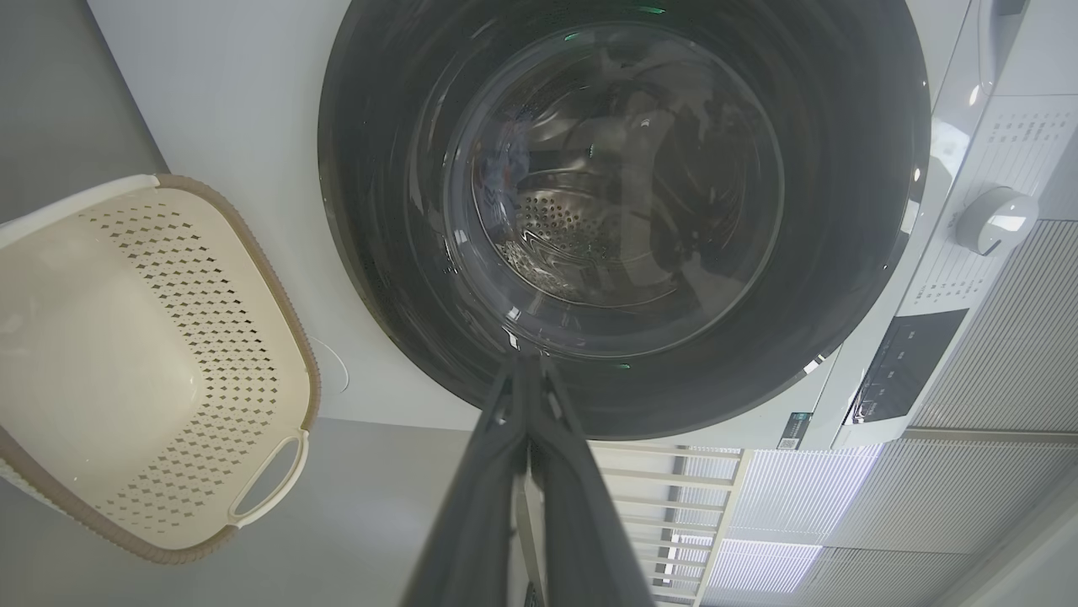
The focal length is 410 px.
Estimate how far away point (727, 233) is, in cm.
34.0
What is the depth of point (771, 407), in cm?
42.7
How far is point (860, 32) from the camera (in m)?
0.220
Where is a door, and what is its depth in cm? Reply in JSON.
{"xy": [842, 169], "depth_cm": 27.0}
